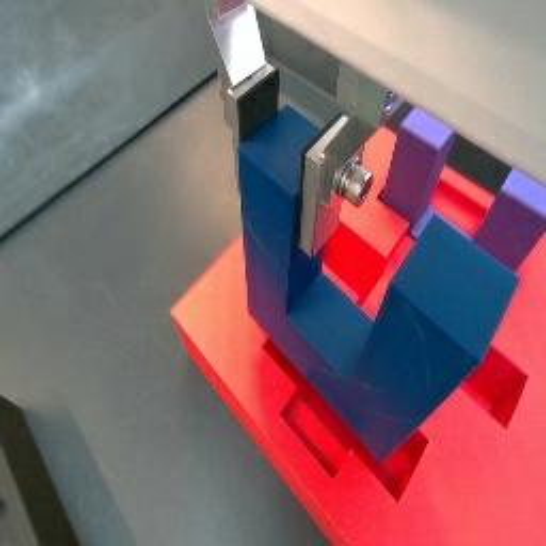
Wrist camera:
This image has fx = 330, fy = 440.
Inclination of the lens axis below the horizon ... 56 deg
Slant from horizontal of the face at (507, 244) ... 87 deg
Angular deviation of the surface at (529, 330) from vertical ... 89 deg
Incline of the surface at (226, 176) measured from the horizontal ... 0 deg
